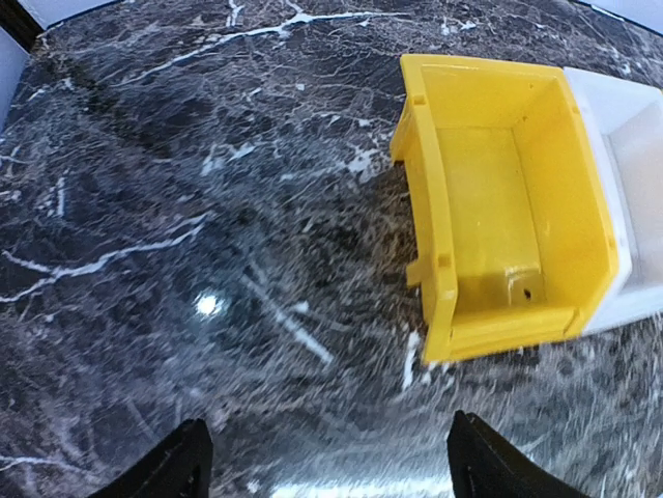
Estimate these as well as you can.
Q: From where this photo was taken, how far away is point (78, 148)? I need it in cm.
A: ~26.6 centimeters.
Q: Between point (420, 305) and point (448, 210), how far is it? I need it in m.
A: ~0.090 meters.
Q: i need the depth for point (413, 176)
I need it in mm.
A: ~231 millimeters.
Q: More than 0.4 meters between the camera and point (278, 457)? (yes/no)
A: No.
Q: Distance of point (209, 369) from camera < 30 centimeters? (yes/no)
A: Yes.
